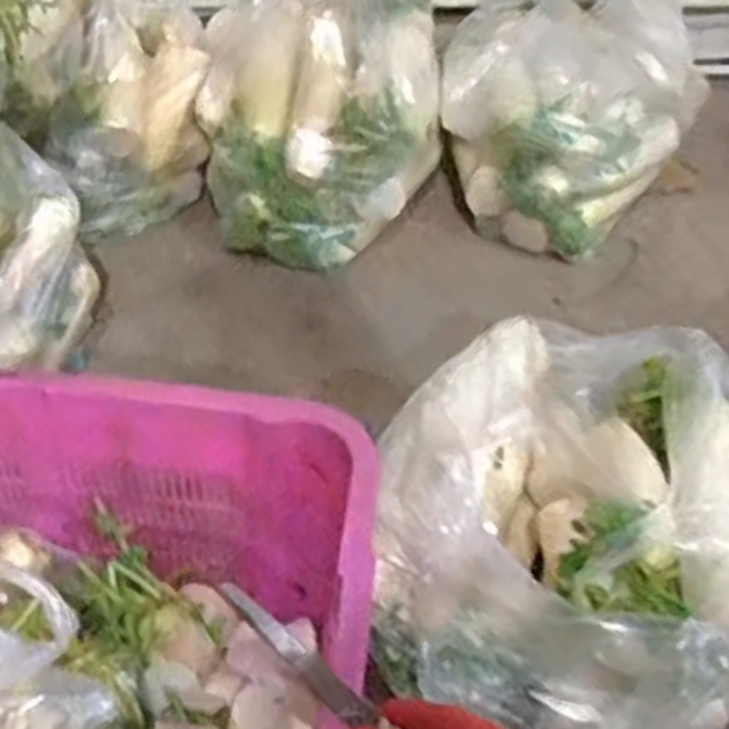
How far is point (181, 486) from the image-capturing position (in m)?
0.95

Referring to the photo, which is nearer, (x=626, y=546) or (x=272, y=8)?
(x=626, y=546)

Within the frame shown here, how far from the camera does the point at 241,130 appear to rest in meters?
1.46

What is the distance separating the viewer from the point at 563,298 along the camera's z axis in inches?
60.79

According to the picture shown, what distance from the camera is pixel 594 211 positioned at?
151.1 centimetres

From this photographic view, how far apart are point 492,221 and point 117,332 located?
24.23 inches

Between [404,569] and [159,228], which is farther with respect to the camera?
[159,228]

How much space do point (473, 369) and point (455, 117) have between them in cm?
60.0

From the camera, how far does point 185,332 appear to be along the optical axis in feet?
4.79

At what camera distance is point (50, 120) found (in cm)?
138.9

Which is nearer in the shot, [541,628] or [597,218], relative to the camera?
[541,628]

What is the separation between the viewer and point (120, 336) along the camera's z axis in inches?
57.19

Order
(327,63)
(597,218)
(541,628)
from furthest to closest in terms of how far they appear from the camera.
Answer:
(597,218) → (327,63) → (541,628)

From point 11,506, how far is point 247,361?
1.651 ft

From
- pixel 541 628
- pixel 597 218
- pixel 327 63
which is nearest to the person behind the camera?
pixel 541 628

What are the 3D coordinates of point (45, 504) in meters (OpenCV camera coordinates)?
(-0.332, 0.146, 0.973)

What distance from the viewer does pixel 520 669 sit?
37.02 inches

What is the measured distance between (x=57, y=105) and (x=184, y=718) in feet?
3.08

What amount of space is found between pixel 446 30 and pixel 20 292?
97.9 centimetres

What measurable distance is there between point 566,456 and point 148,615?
444 mm

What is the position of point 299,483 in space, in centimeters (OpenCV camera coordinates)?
(-6.3, 11.3, 91.7)

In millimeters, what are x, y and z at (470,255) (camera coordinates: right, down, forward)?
(166, -173, 1583)

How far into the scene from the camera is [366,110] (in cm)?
138.2
